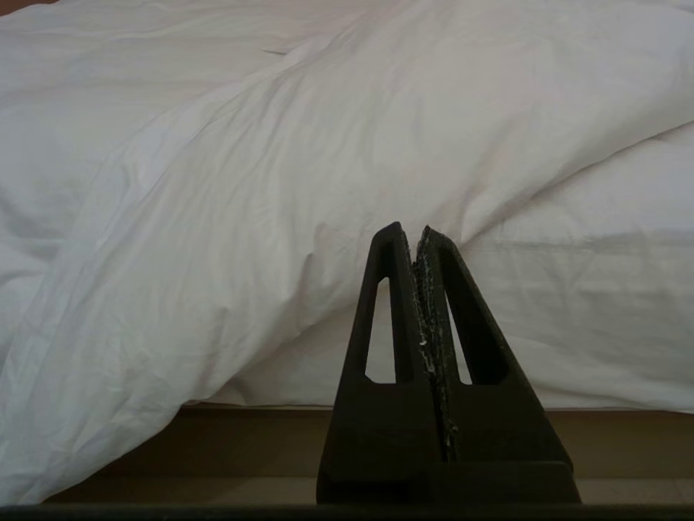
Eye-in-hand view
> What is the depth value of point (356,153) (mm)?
It's about 401 millimeters away.
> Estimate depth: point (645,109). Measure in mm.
Roughly 428 millimeters from the viewpoint.
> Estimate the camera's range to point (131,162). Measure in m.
Around 0.448 meters.
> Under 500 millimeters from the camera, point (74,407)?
Yes
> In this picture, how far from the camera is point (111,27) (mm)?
Approximately 892 millimeters.
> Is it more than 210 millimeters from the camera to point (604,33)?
Yes
